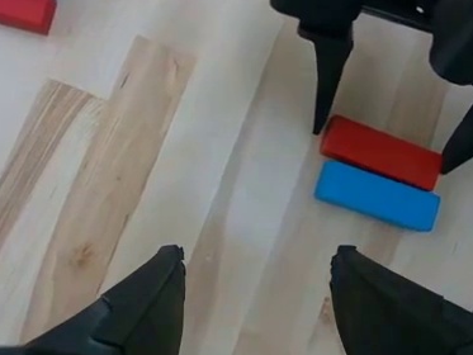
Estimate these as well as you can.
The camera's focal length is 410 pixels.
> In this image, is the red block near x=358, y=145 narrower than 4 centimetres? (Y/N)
Y.
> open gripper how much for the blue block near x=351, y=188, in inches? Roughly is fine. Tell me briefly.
In reality, the blue block near x=351, y=188 is 1 inch wide.
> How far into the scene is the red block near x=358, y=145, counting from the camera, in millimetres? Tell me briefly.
Relative to the camera, the red block near x=358, y=145 sits at a depth of 261 millimetres.
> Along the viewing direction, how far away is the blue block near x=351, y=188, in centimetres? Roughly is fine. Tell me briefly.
Relative to the camera, the blue block near x=351, y=188 sits at a depth of 26 centimetres.
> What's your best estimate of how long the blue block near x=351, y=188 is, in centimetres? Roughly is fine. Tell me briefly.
Tip to tip, the blue block near x=351, y=188 measures about 8 centimetres.
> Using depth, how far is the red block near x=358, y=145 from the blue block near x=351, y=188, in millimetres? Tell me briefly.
distance from the red block near x=358, y=145 to the blue block near x=351, y=188 is roughly 28 millimetres
